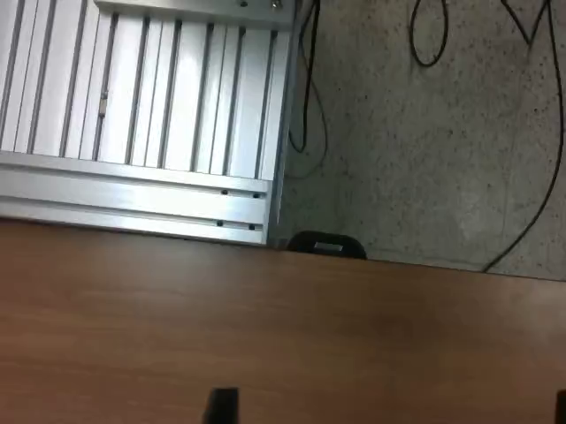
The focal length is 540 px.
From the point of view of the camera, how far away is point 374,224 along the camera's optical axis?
3.997ft

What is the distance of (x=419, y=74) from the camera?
1246 mm

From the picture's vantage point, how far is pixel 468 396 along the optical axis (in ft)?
1.757

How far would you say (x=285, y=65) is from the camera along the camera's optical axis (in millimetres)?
493

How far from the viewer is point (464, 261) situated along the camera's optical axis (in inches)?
47.82

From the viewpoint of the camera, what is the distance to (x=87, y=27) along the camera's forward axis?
0.503 m

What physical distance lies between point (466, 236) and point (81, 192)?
94.6 cm

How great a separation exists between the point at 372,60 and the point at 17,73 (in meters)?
0.901

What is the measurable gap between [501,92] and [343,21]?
1.299 ft

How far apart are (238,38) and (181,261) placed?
22.4cm

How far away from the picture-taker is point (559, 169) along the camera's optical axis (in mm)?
1234

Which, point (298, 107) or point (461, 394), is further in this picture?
point (298, 107)

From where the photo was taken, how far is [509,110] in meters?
1.242

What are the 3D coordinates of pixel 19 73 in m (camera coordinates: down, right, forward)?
(-0.128, -0.241, 0.500)

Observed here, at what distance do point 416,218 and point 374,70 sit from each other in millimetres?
354

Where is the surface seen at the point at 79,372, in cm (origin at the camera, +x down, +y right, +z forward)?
(15.6, -19.9, 53.7)

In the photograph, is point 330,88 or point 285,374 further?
point 330,88

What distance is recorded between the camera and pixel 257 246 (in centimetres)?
54.8

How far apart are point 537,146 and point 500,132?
87 mm

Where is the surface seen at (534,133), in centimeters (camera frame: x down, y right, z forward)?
(-18.2, 57.3, 123.9)

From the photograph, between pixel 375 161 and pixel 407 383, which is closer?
pixel 407 383
